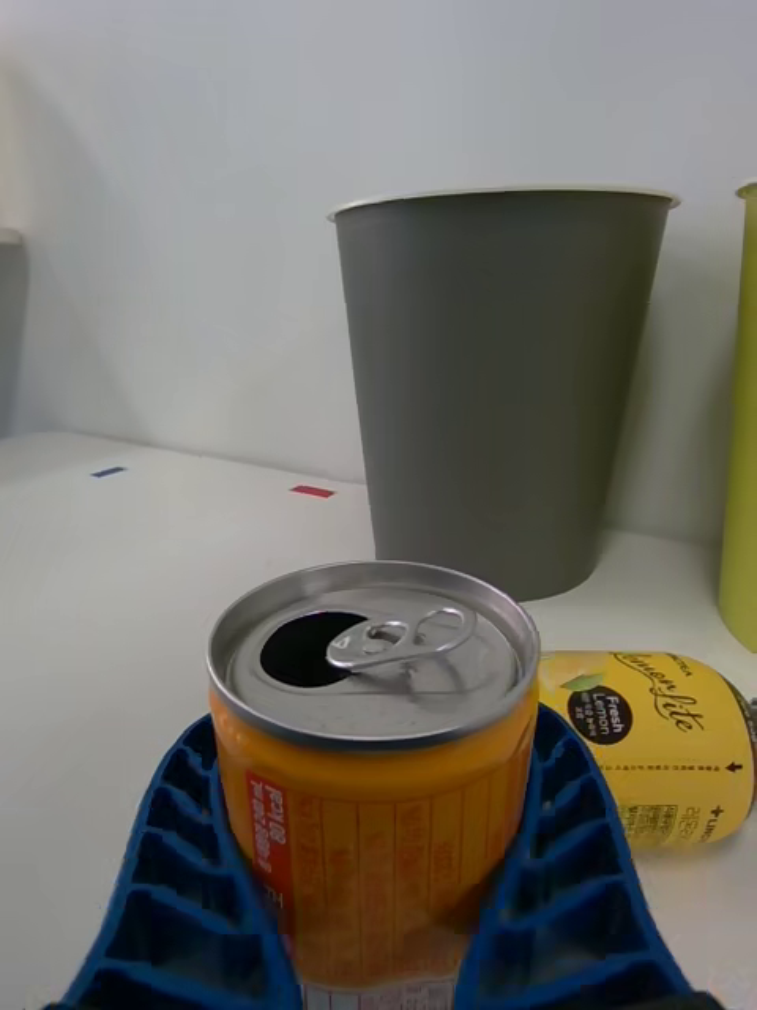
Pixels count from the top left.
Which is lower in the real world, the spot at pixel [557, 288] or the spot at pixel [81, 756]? the spot at pixel [81, 756]
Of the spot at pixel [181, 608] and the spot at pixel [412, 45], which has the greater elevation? the spot at pixel [412, 45]
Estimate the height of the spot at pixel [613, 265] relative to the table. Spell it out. twenty centimetres
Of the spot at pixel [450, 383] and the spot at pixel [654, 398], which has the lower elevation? the spot at pixel [654, 398]
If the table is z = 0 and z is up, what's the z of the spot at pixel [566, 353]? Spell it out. fifteen centimetres
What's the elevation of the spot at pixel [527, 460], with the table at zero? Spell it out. nine centimetres
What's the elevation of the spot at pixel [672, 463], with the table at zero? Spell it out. six centimetres
